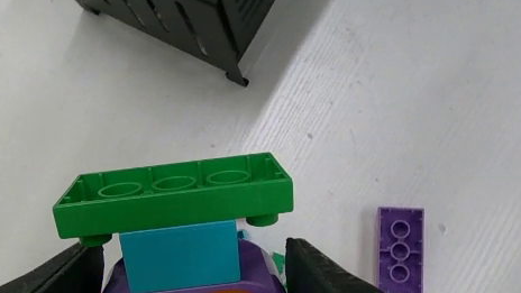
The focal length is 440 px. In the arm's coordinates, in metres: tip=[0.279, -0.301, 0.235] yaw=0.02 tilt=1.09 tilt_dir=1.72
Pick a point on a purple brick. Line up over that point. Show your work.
Purple brick: pixel (400, 222)
Going straight down, the gripper lands at: (192, 248)
Offset right in the image ≈ 0.102 m
Offset up in the image ≈ 0.030 m
Image right, in the arm's axes = (cos(yaw), sin(yaw)) = (cos(0.02), sin(0.02)) = (1.000, 0.020)
Image up, in the arm's axes = (-sin(yaw), cos(yaw)) = (-0.020, 1.000)
Move = offset right * image right + offset up * image up = 0.102 * (1.000, 0.020) + 0.030 * (-0.020, 1.000) = (0.101, 0.032) m
Target = tip + move = (0.279, -0.301) + (0.101, 0.032) = (0.380, -0.269) m
Distance to move = sqrt(0.101^2 + 0.032^2) = 0.106 m
Already lined up (within 0.02 m)? 0.106 >= 0.02, so no
